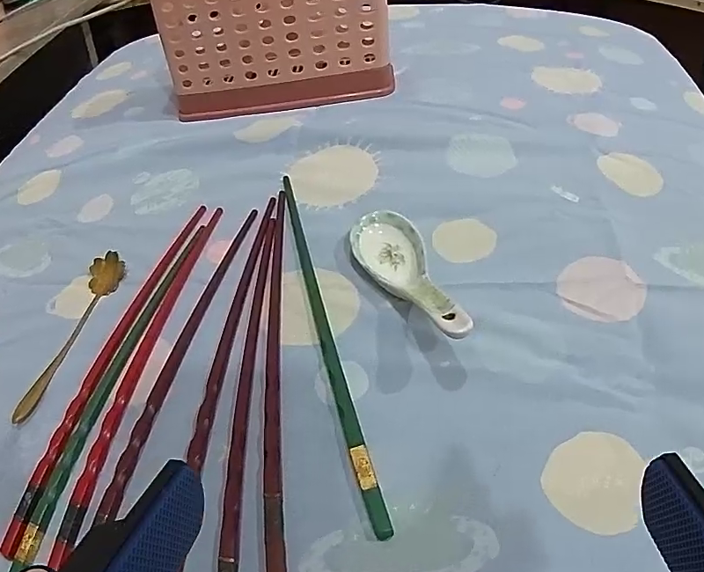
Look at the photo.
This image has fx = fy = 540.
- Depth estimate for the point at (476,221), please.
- 12.1 in, roughly.
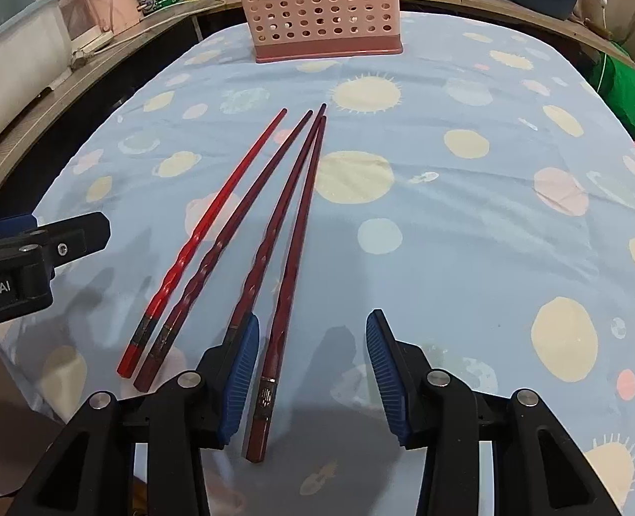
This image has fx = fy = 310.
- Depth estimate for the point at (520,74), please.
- 10.1 in, roughly.
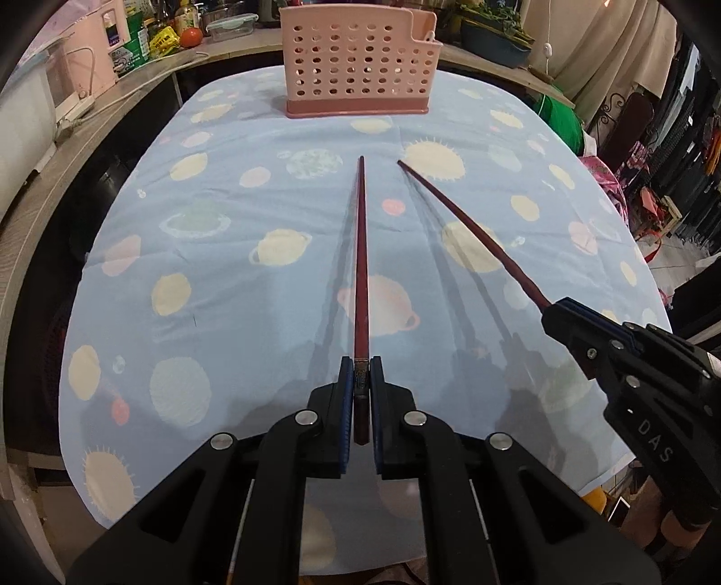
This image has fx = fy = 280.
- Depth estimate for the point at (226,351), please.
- 6.0 in, roughly.
